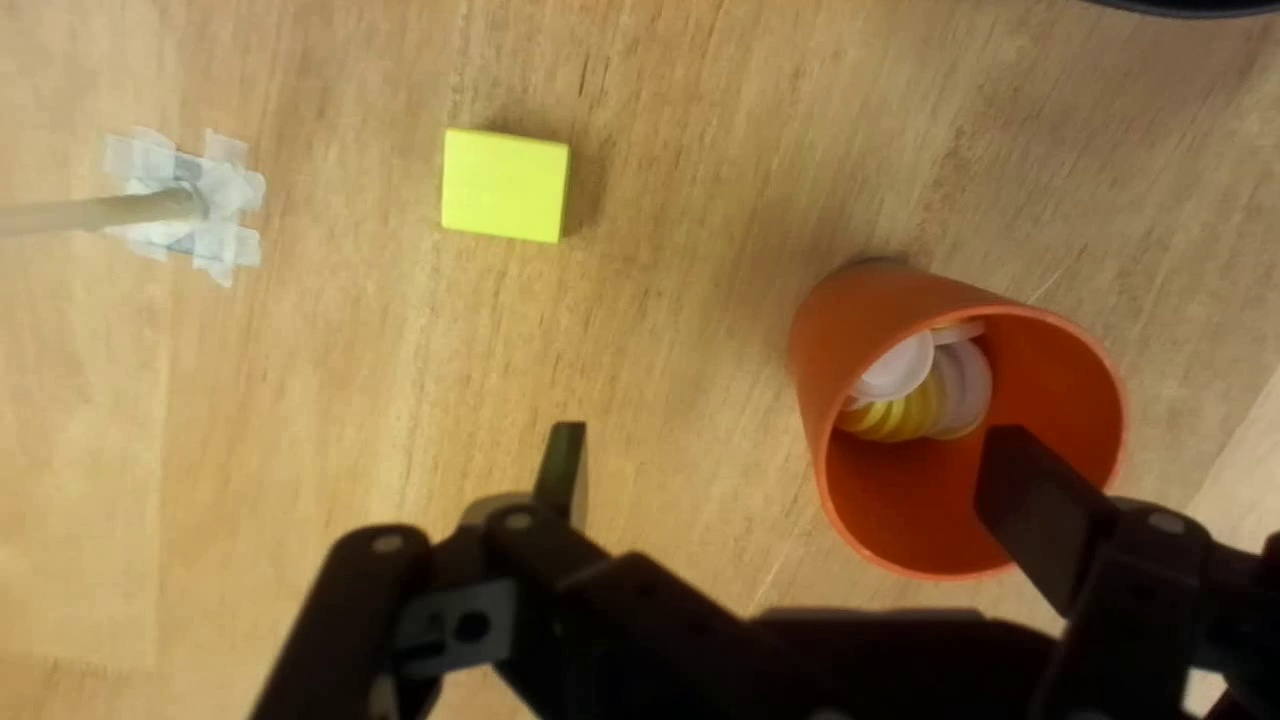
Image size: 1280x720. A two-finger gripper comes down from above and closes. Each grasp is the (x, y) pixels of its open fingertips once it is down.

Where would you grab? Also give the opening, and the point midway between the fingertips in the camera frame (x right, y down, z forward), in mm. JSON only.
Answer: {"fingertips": [[421, 164], [604, 187]], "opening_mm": 56, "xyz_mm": [-40, -58, 227]}

